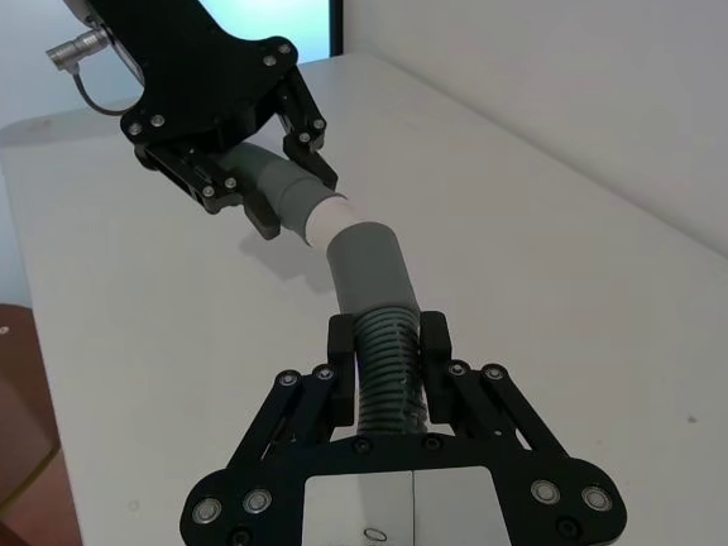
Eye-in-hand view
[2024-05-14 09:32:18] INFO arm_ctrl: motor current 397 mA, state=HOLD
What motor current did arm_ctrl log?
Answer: It logged 397 mA.
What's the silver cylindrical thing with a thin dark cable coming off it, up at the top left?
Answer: It looks like a metal cable connector on the other gripper.
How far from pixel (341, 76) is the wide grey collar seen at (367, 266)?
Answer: The segment joining the wide grey collar seen at (367, 266) and pixel (341, 76) has a length of 51.5 cm.
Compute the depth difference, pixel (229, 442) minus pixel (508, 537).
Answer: Relative to pixel (508, 537), pixel (229, 442) is further back by 18.5 cm.
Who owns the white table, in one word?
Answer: Unknown
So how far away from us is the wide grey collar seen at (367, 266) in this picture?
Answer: In this image, the depth of the wide grey collar seen at (367, 266) is roughly 17.8 cm.
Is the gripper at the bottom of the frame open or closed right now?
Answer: It's closed around the ribbed part, with a finger on each side.
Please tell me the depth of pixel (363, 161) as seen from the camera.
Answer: Along the camera's viewing axis, pixel (363, 161) is 48.6 cm out.
